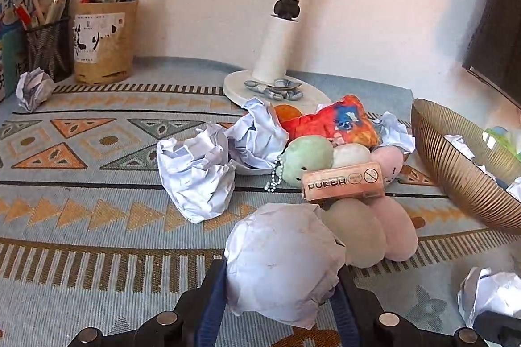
Along the camera's viewing axis, the patterned cloth is 12.9 cm out.
The estimated width of the crumpled paper ball is 4.5 cm.
The vector from the patterned cloth at (56, 255) to the crumpled paper ball at (284, 262) has a length of 14.5 cm.
